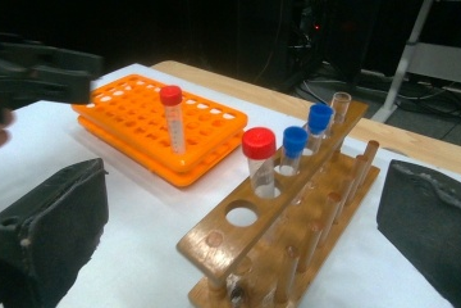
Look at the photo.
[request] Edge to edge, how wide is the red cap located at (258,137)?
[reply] 1.9 centimetres.
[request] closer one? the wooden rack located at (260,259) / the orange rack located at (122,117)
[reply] The wooden rack.
